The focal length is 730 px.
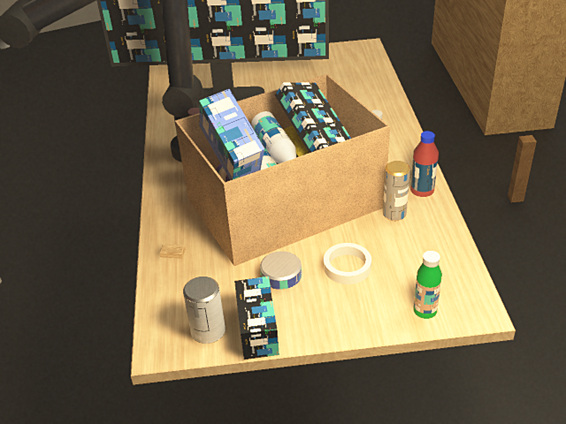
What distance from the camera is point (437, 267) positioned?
1.33 meters

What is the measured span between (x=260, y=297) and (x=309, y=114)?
418 millimetres

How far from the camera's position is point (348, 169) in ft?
5.02

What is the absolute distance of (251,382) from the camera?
7.388ft

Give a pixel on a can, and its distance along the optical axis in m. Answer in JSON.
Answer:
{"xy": [281, 269], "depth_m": 1.470}

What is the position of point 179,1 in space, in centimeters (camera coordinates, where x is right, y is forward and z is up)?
(-22.4, 156.7, 45.5)

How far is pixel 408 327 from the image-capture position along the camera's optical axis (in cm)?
138.5

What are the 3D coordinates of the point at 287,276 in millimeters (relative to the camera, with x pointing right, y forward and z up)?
(10, 1455, -128)

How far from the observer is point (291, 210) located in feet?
4.99

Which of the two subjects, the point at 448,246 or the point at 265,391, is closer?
the point at 448,246

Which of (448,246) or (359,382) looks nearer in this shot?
(448,246)

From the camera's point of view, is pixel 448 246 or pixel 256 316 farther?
pixel 448 246

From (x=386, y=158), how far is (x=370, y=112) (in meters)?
0.10

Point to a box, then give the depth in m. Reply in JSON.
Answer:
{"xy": [311, 115], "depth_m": 1.536}

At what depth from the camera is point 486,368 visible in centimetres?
225.1

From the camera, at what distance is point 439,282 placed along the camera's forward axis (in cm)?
134.5

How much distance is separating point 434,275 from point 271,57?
84.9 centimetres

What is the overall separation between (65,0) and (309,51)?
0.65 meters

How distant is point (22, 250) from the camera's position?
2.77 meters

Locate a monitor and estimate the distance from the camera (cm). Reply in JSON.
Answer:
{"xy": [219, 35], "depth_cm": 188.3}
